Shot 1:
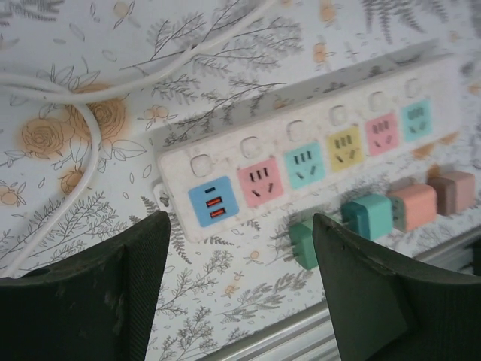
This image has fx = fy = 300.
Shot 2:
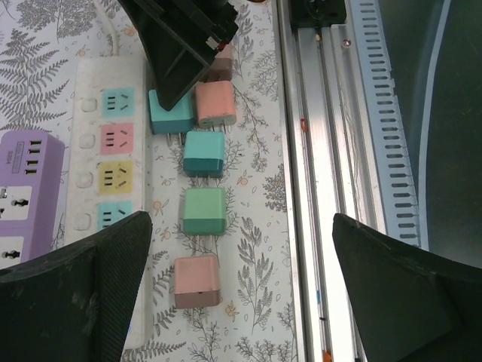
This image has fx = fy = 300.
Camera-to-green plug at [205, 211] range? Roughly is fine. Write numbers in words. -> Twenty-nine centimetres.
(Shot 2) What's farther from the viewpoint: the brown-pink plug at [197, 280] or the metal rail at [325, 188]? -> The metal rail.
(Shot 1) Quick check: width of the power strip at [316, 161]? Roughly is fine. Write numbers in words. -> Eight centimetres.
